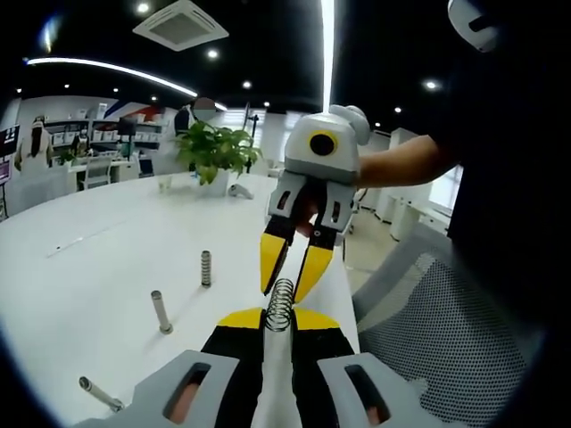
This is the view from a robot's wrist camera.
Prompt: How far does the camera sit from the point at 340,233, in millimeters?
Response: approx. 161 millimeters

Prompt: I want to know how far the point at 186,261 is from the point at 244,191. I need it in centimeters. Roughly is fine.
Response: approx. 59 centimeters

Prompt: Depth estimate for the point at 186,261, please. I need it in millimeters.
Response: approx. 304 millimeters

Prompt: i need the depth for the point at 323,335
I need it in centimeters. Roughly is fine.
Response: approx. 7 centimeters

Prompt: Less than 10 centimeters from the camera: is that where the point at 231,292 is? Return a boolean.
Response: false

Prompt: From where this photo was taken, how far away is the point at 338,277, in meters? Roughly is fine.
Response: approx. 0.34 meters

